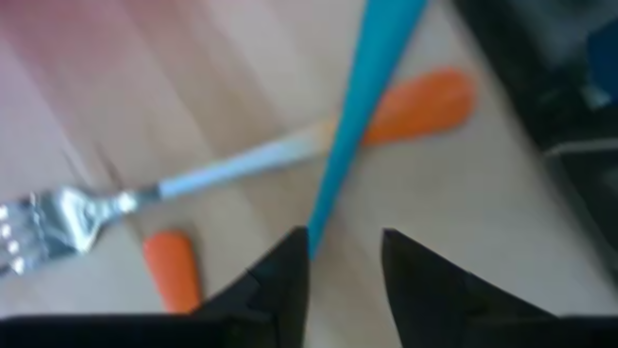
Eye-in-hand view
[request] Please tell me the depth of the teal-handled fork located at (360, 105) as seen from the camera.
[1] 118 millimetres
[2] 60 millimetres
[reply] [1] 118 millimetres
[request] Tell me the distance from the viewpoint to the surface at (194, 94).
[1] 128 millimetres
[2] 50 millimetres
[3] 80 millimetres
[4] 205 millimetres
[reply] [1] 128 millimetres
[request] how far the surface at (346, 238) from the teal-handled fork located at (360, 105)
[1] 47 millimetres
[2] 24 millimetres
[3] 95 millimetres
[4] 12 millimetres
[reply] [1] 47 millimetres
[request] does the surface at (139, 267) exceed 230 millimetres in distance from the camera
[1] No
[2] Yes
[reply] [1] No
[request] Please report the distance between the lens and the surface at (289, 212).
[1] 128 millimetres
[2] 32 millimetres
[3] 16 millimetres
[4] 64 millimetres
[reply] [1] 128 millimetres
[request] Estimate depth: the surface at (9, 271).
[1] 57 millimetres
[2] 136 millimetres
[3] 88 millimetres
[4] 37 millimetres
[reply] [2] 136 millimetres
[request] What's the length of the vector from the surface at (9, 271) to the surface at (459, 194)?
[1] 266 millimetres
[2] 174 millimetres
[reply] [2] 174 millimetres
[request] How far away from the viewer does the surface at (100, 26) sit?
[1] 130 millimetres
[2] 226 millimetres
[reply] [1] 130 millimetres
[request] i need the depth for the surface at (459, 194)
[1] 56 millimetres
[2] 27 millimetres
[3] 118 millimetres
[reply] [3] 118 millimetres
